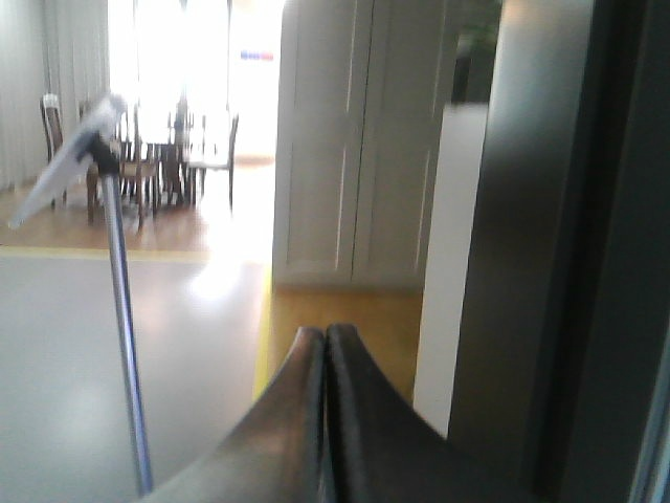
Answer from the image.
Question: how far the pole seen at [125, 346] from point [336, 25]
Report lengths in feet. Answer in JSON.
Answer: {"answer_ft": 6.0}

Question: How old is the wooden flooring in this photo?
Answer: Can't tell from the photo

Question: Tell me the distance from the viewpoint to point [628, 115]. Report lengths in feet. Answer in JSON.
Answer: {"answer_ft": 0.8}

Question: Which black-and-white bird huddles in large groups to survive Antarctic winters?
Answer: The emperor penguin

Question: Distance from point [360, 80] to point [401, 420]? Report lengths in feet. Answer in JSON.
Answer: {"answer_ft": 7.8}

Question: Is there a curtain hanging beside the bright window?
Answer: Yes, a curtain hangs beside the bright window.

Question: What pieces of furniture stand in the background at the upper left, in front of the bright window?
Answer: A table and chairs

